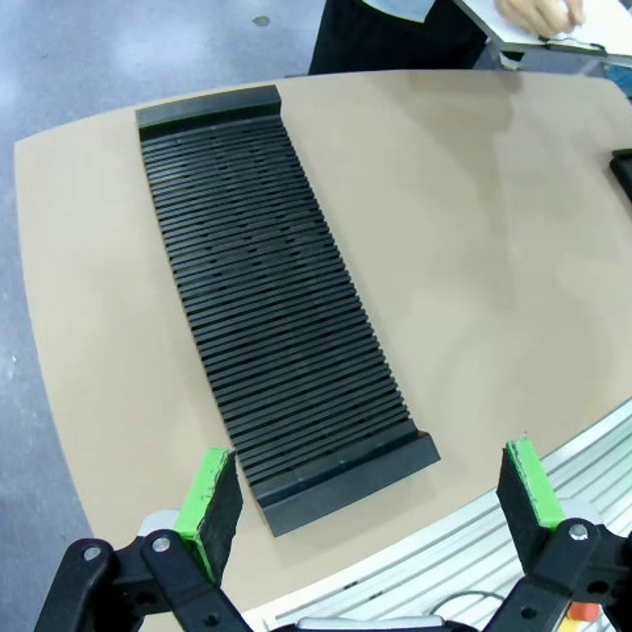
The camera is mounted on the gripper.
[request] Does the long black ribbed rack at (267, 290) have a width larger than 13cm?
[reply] Yes
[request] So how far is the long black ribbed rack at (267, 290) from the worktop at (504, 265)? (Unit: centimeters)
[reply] ~32.2cm
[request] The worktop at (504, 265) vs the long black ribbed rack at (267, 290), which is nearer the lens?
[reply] The long black ribbed rack
